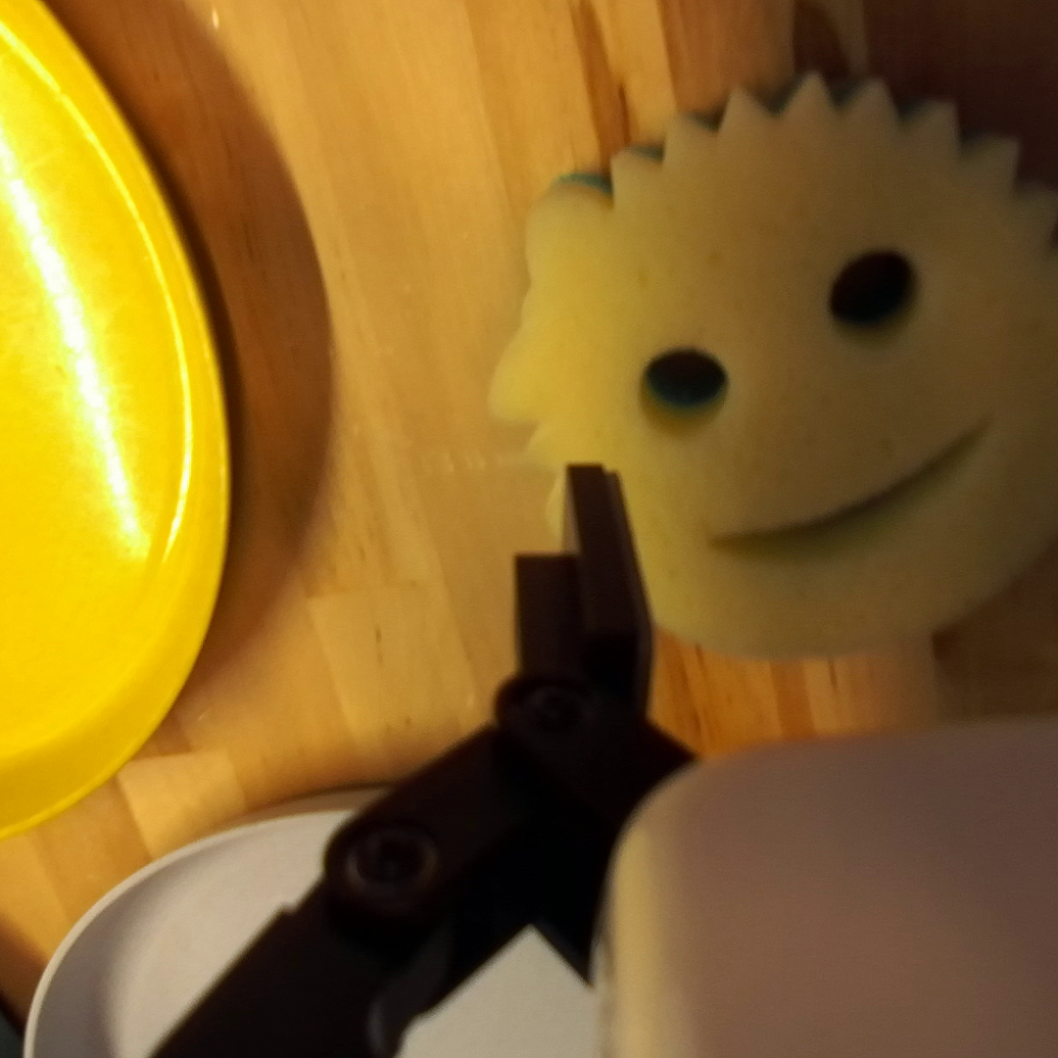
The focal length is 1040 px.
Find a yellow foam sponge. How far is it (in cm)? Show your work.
Pixel: (813, 343)
Edges: (658, 150), (1000, 588)
Size in pixels = √((1000 - 658)² + (588 - 150)²) = 556 px
Physical size ≈ 9.8 cm
Depth = focal length · physical size / size in pixels = 1040 · 9.8 / 556 = 18.3 cm
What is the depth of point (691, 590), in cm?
19.2
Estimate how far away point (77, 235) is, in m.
0.220
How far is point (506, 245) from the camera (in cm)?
21.2
